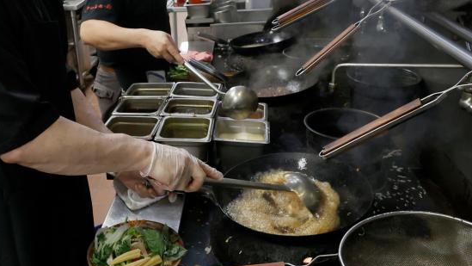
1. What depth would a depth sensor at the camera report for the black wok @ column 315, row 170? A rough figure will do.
Approx. 109 centimetres.
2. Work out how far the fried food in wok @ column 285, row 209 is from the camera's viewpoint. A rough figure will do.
Approx. 99 centimetres.
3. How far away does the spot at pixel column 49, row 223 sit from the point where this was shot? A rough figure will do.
Approx. 107 centimetres.
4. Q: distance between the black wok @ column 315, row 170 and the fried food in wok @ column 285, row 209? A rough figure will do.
Approx. 14 centimetres.
